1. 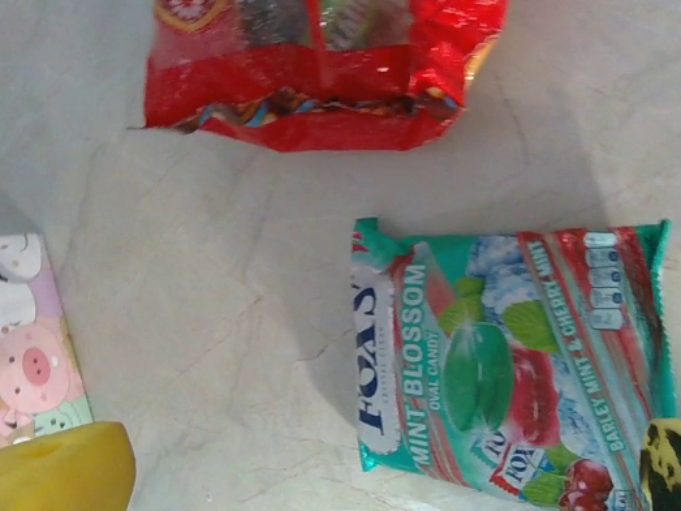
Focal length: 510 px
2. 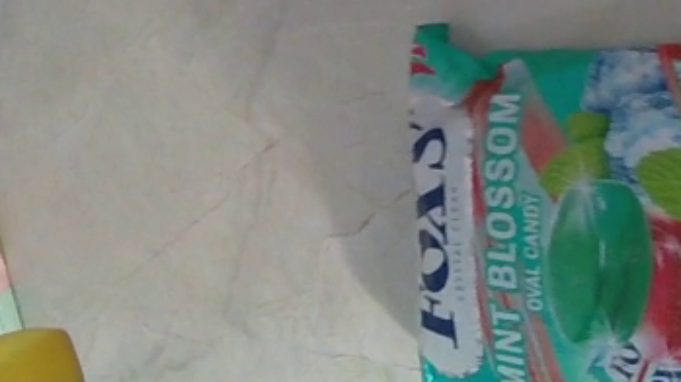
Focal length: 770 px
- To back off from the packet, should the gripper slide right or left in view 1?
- left
